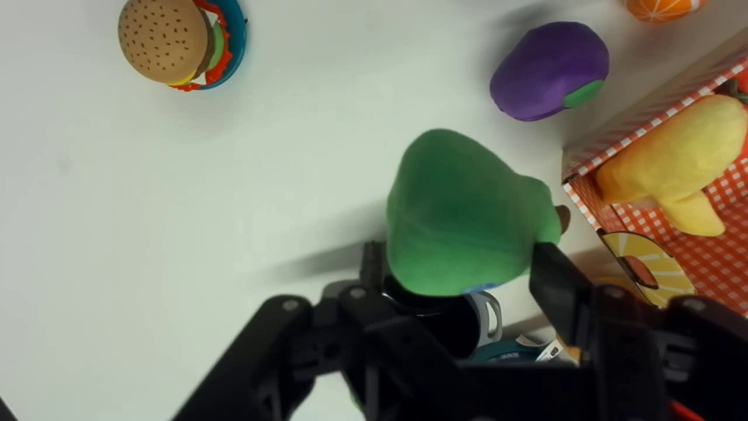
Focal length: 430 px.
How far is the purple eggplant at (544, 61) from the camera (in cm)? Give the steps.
True size ≈ 6.5 cm
Endpoints: (532, 29), (563, 110)
Apparent size = √((563 − 532)² + (110 − 29)²) = 87 px
Distance from the camera = focal length × true size / apparent size = 430 × 6.5 / 87 = 32.1 cm
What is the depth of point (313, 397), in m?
0.527
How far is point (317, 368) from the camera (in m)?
0.117
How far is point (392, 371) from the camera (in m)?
0.089
